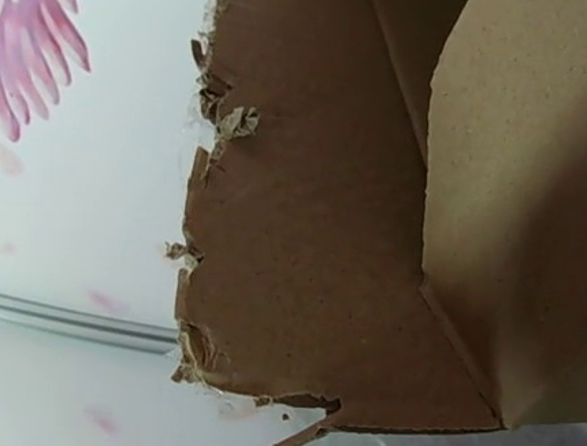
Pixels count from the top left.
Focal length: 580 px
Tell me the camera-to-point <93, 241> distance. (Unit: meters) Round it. 0.64 meters
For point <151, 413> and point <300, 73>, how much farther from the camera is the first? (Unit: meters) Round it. 0.58 meters
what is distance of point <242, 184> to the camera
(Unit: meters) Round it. 0.13 meters
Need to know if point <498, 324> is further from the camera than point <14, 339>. no
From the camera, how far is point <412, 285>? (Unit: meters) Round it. 0.13 meters
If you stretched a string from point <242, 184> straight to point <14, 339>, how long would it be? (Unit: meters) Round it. 0.75 meters
